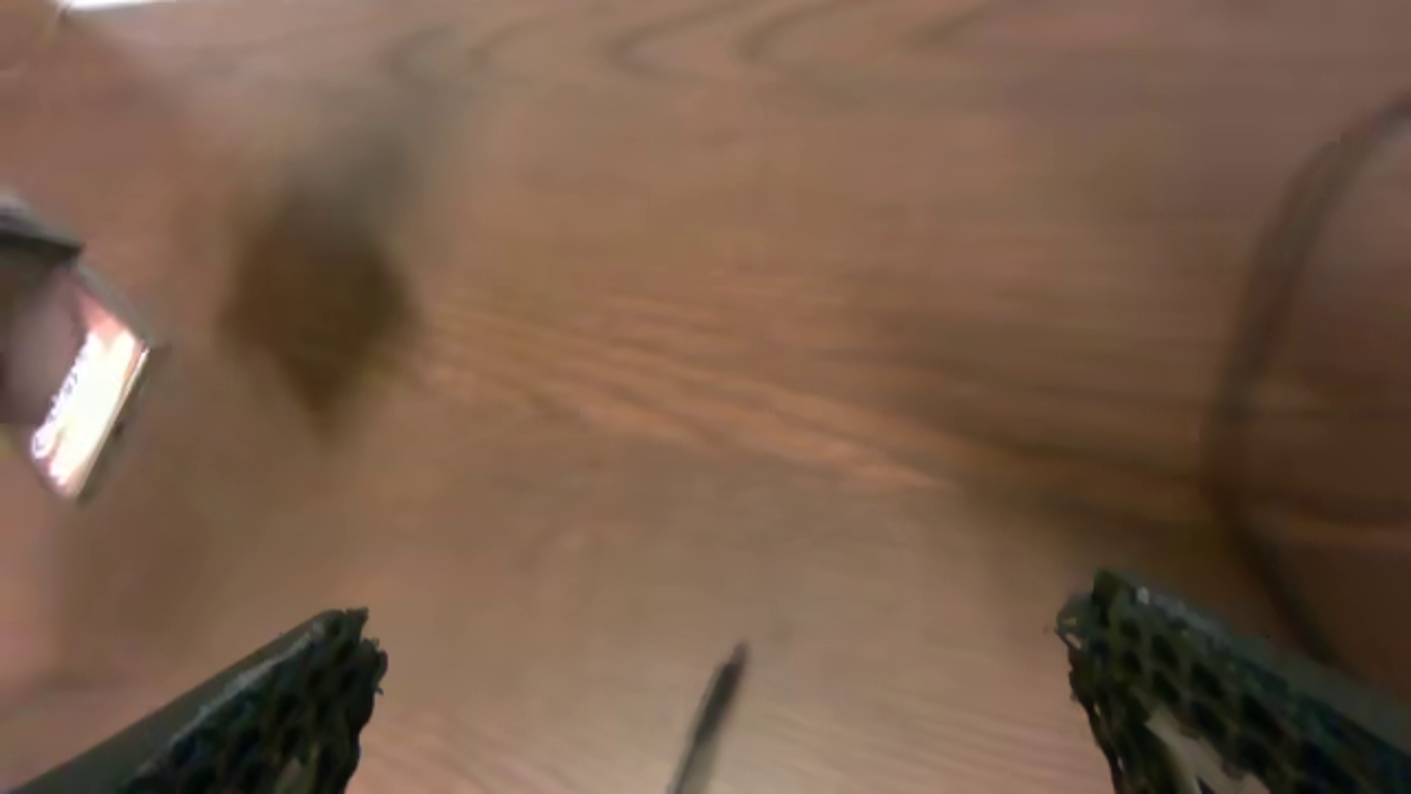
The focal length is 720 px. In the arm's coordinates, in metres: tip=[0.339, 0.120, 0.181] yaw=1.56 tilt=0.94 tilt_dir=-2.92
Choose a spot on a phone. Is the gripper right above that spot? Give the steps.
Phone: at (84, 323)
Going straight down, the gripper lands at: (858, 722)
Offset right in the picture ≈ -0.286 m
Offset up in the picture ≈ 0.144 m
Picture right, in the arm's axes = (cos(yaw), sin(yaw)) = (cos(1.56), sin(1.56)) = (0.011, 1.000)
Picture up, in the arm's axes = (-sin(yaw), cos(yaw)) = (-1.000, 0.011)
Move = offset right * picture right + offset up * picture up = -0.286 * (0.011, 1.000) + 0.144 * (-1.000, 0.011) = (-0.147, -0.284) m
Target = tip + move = (0.339, 0.120) + (-0.147, -0.284) = (0.192, -0.164) m
Length of the move = sqrt((-0.147)^2 + (-0.284)^2) = 0.320 m
Lined up (within 0.02 m)? 0.320 >= 0.02, so no
